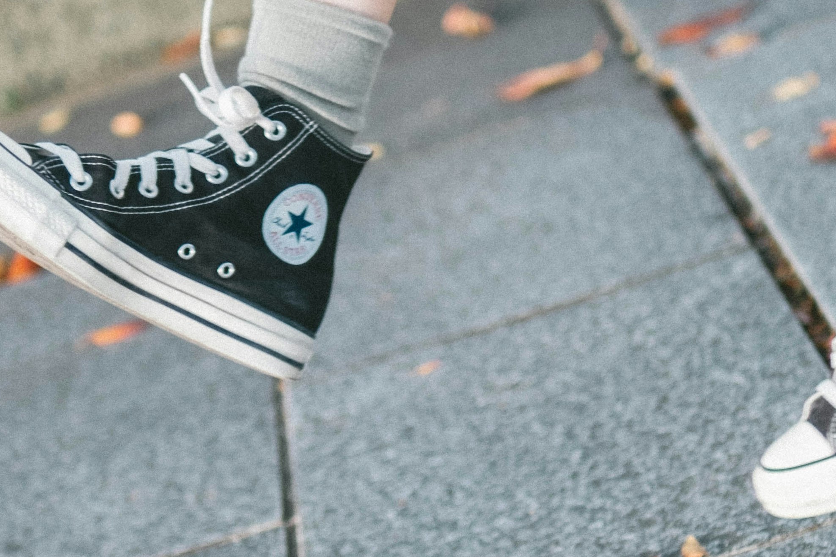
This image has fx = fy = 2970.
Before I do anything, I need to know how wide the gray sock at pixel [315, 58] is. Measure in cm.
7.8
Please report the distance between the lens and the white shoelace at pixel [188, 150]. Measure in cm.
161.4
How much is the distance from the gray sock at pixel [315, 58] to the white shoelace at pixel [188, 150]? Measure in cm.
8.5
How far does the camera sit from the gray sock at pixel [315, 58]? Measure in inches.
63.6
